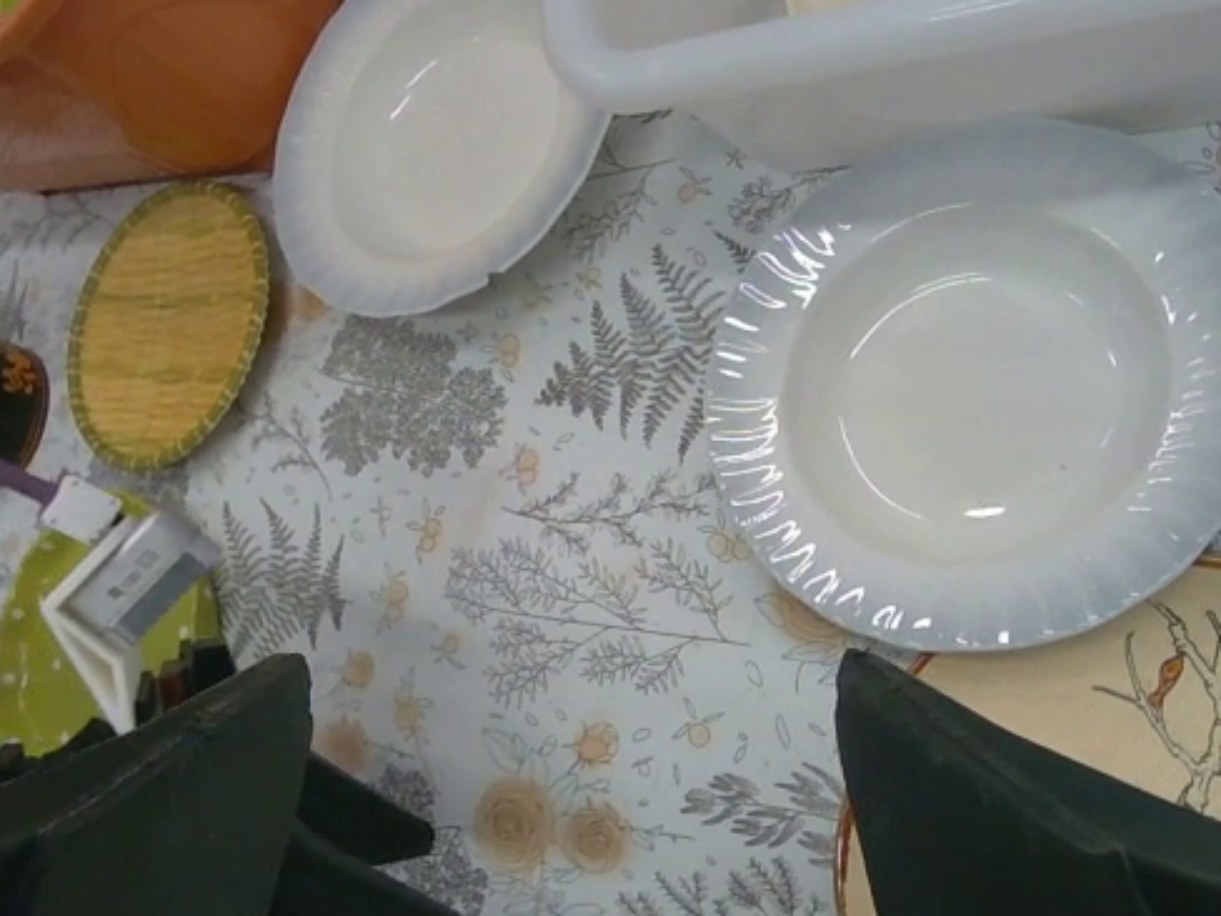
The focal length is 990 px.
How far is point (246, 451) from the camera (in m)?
0.556
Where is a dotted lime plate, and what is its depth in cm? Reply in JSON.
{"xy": [43, 704], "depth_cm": 60.2}
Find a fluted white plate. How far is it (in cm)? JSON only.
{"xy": [994, 366], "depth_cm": 34.8}
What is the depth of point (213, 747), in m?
0.109
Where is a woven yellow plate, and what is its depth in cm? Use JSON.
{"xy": [171, 311], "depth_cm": 59.9}
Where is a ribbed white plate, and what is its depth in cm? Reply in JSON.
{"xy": [434, 148], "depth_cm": 50.2}
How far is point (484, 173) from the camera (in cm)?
48.2
